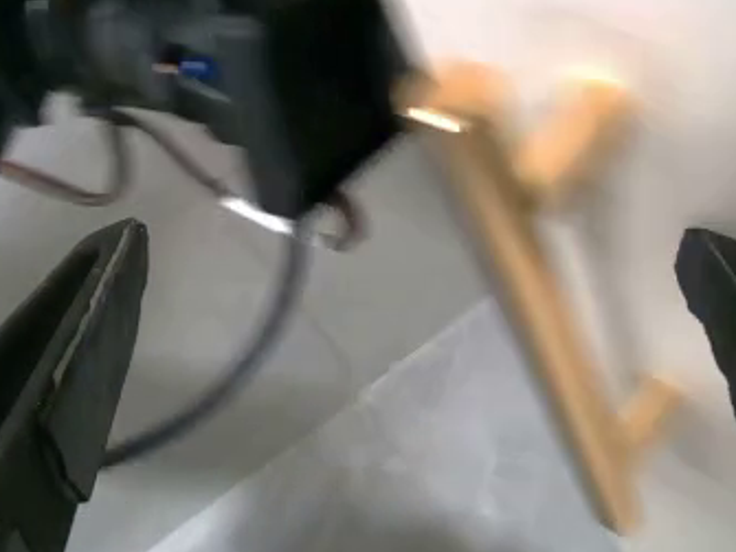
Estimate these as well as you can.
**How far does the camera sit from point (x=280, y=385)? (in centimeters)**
It's roughly 88.9 cm from the lens.

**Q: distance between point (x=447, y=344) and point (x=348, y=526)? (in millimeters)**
Approximately 259 mm.

